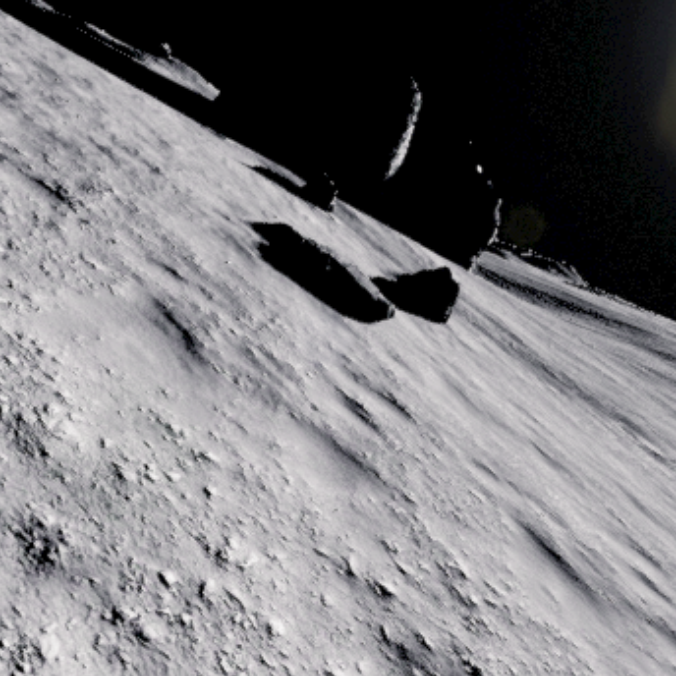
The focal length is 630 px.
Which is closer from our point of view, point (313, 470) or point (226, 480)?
point (226, 480)

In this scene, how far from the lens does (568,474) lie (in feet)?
32.2

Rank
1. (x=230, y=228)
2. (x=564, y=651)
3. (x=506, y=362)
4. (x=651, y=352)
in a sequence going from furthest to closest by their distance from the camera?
(x=651, y=352), (x=506, y=362), (x=230, y=228), (x=564, y=651)

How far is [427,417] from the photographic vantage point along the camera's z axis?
7.82m

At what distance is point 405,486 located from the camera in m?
5.55

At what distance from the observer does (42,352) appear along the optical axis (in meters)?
4.05

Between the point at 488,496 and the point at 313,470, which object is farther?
the point at 488,496

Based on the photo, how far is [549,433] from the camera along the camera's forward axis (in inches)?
464

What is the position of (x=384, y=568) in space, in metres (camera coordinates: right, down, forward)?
(0.33, 1.46, 4.18)

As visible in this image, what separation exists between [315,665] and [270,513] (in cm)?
102

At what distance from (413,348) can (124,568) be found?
8408mm

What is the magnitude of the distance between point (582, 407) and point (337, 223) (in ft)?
31.8

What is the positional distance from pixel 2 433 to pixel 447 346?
1085 centimetres

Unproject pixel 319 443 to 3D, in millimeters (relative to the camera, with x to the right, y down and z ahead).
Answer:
(-107, 824, 5253)

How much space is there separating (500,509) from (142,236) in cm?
475

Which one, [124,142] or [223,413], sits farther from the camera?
[124,142]

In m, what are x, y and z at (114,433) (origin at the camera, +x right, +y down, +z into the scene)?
(-1.18, 0.50, 3.76)

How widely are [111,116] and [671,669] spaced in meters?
12.2

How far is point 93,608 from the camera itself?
2699 mm

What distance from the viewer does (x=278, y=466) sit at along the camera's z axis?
452 centimetres

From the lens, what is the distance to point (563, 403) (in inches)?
677

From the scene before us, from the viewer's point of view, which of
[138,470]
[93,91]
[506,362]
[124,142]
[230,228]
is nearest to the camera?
[138,470]

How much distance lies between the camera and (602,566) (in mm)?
6839
